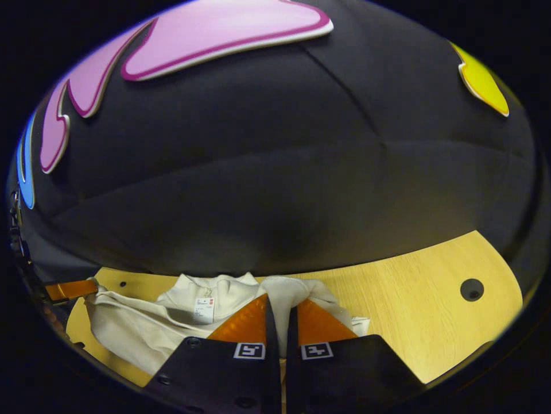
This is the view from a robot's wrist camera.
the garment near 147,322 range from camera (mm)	168
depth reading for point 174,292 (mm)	283
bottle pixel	Not found
